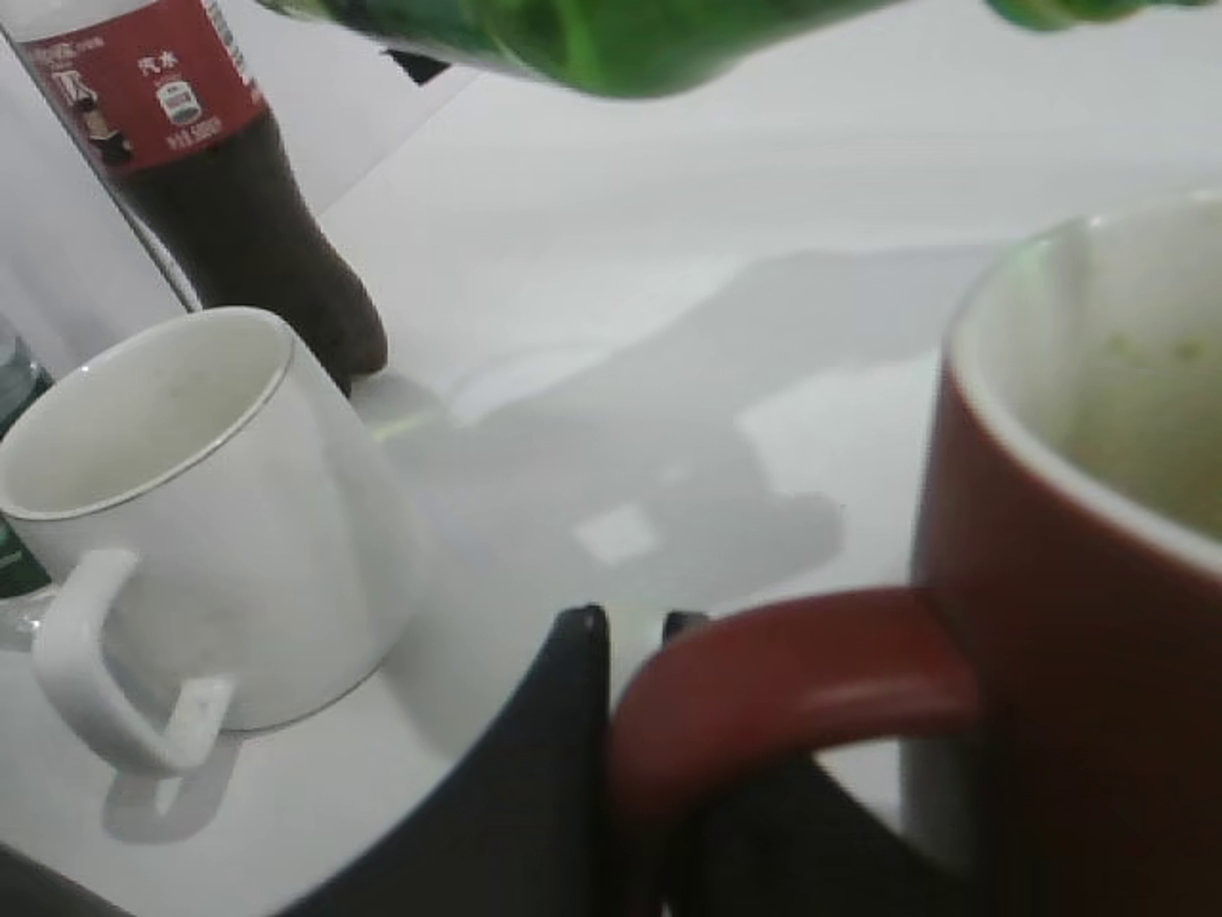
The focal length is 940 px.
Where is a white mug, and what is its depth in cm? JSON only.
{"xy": [191, 516], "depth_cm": 22.5}
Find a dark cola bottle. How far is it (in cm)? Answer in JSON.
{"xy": [210, 172], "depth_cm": 32.7}
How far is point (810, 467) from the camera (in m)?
0.288
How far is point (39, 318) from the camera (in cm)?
42.4
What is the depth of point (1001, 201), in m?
0.373
